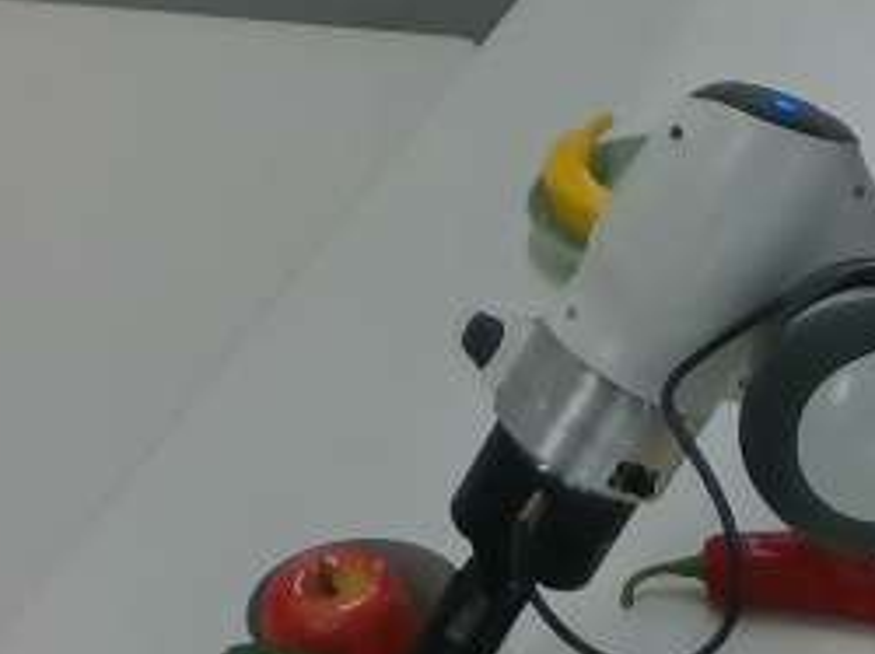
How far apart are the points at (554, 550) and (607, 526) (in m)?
0.026
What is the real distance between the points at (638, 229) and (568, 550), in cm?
14.6
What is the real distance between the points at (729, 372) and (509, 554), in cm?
12.4
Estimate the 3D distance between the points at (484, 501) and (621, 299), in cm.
11.2
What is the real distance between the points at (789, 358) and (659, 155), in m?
0.117
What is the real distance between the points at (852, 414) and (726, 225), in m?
0.111
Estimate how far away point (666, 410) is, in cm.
89.8
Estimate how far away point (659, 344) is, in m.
0.887
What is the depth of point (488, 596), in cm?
94.1
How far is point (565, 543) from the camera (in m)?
0.930
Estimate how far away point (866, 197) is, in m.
0.879
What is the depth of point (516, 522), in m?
0.929
